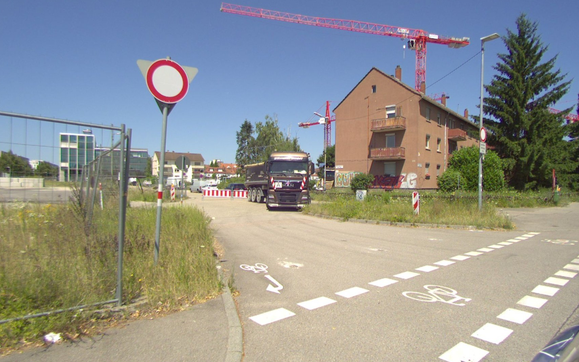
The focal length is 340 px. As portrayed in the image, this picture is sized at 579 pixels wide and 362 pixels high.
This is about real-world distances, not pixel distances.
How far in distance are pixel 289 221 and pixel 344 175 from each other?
23.6 metres

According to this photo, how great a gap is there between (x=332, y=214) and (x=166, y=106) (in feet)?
37.6

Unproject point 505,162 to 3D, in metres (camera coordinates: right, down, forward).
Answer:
(20.63, -1.68, 32.77)

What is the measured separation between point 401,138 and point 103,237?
31419 mm

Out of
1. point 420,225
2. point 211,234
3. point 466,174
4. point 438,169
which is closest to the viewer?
point 211,234

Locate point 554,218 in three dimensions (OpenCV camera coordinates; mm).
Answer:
(10731, 1479, 13903)

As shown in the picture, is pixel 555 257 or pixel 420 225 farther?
pixel 420 225

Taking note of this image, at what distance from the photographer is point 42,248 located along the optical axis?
4582 millimetres

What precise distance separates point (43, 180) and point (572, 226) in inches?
603

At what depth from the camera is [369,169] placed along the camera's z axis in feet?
115

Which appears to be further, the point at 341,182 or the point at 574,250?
the point at 341,182

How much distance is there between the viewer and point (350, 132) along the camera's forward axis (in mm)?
36668

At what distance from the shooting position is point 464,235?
35.1 ft

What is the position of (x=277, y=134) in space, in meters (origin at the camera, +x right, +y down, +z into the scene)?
(-2.15, -7.92, 60.12)

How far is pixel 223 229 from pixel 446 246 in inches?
270

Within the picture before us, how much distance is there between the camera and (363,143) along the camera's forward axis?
1404 inches

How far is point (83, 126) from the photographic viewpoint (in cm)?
329

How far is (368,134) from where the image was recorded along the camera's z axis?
116 feet

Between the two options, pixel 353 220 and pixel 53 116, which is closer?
pixel 53 116

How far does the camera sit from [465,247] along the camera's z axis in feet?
27.2

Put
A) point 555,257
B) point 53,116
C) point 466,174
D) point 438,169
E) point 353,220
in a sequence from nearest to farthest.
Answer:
point 53,116
point 555,257
point 353,220
point 466,174
point 438,169

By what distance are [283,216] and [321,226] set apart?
3.83m

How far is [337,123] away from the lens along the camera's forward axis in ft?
124
